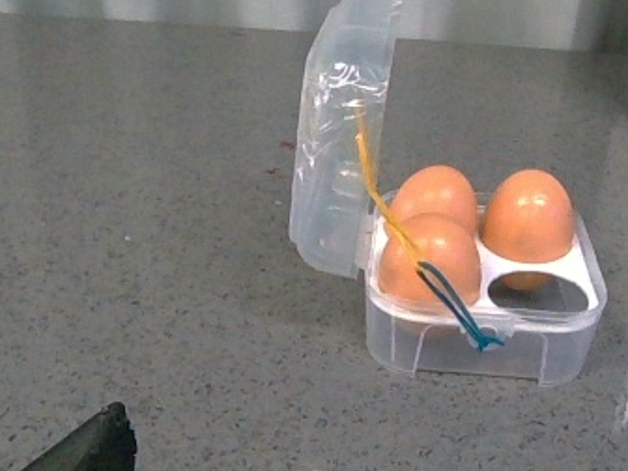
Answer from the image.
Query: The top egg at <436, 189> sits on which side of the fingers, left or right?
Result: Right.
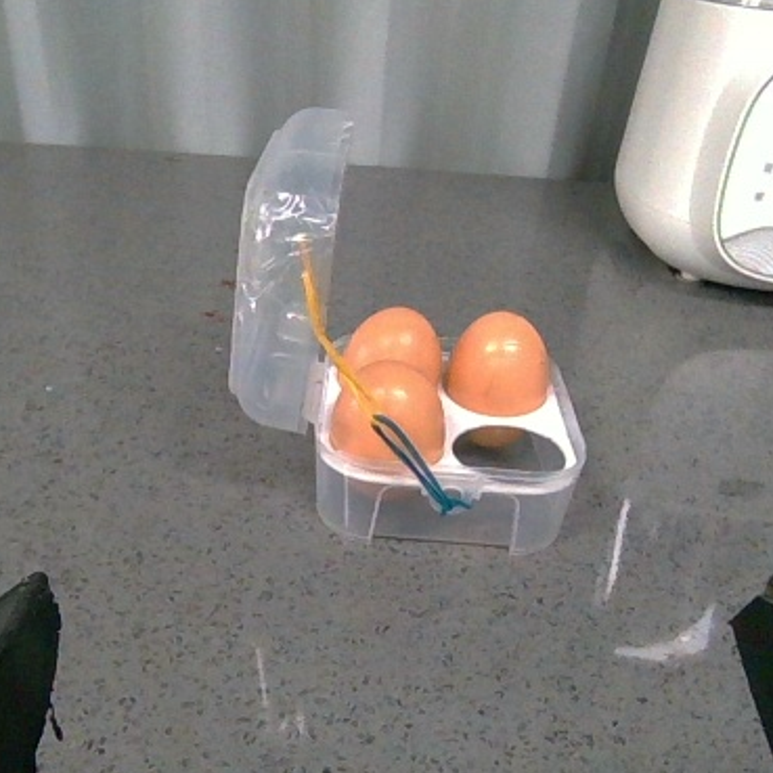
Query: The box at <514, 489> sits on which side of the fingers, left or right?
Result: Right.
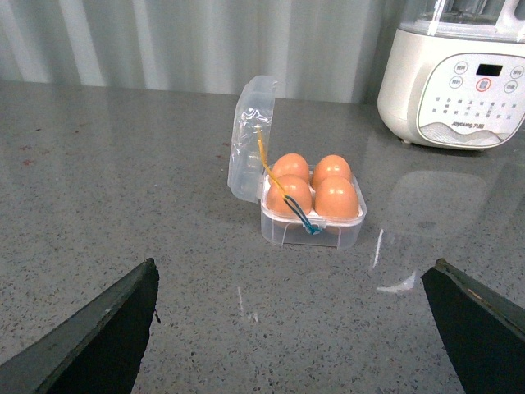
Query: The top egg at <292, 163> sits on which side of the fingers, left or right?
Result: Right.
